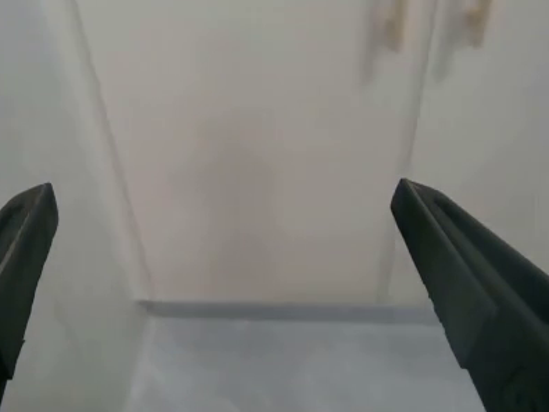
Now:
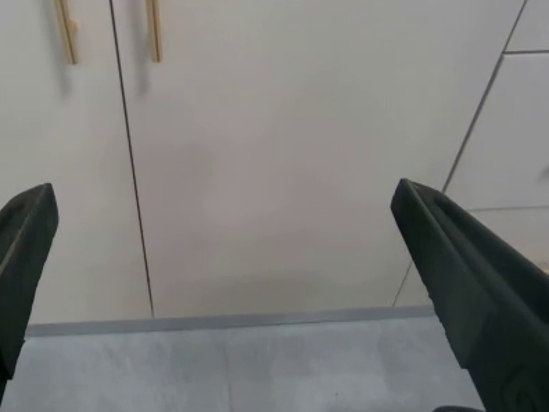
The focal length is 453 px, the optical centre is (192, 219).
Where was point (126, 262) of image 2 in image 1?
[369, 248]
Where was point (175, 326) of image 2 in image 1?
[384, 319]
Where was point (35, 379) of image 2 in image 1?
[257, 358]
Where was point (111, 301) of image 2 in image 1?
[341, 287]
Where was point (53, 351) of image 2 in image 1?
[268, 335]
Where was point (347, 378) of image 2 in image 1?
out of view
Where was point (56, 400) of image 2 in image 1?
[280, 377]
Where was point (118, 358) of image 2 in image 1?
[332, 345]
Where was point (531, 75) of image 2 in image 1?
out of view
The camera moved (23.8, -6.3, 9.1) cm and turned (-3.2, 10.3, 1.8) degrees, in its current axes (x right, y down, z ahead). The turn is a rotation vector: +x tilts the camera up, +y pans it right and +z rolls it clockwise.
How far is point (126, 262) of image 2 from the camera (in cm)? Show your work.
In image 1: (369, 248)
Lens distortion: small
Without the rotation = (369, 248) rotated by (3.2, -10.3, -1.8) degrees = (281, 218)
Shift in x = 281 - 126 = 155 px
Pixels from centre = 281 - 192 = 89 px
Depth = (focal length * move right - pixels from centre * move ahead) / shift = (453 * 23.8 - 89 * 9.1) / 155 = (10781.4 - 809.9) / 155 = 9971.5 / 155 = 64.3 cm
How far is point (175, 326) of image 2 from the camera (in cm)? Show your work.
In image 1: (384, 319)
Lens distortion: small
Without the rotation = (384, 319) rotated by (3.2, -10.3, -1.8) degrees = (295, 283)
Shift in x = 295 - 175 = 120 px
Pixels from centre = 295 - 192 = 103 px
Depth = (focal length * move right - pixels from centre * move ahead) / shift = (453 * 23.8 - 103 * 9.1) / 120 = (10781.4 - 937.3) / 120 = 9844.1 / 120 = 82.0 cm
